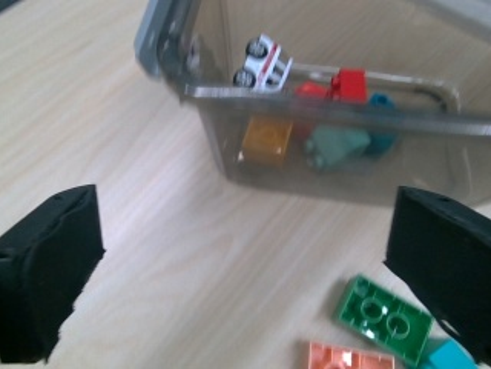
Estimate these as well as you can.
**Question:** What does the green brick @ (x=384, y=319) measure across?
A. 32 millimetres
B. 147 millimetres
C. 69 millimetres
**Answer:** A. 32 millimetres

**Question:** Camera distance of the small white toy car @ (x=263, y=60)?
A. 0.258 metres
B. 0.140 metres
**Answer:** A. 0.258 metres

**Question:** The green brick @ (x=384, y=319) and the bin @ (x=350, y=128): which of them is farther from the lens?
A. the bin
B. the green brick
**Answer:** B. the green brick

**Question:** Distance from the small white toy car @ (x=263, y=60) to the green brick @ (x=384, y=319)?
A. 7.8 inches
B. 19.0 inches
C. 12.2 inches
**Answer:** A. 7.8 inches

